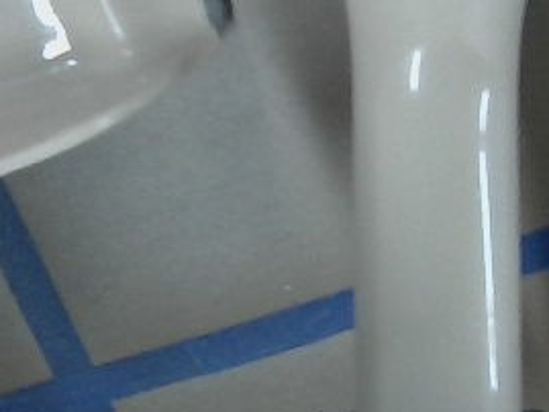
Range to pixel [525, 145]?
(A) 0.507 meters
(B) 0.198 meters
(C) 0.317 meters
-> B
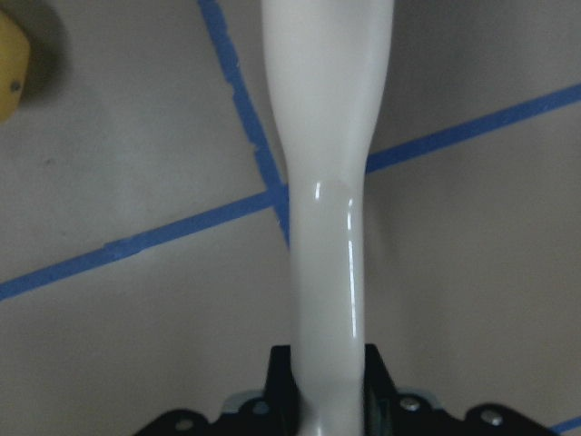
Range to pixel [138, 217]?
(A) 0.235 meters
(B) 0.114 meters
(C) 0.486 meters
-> A
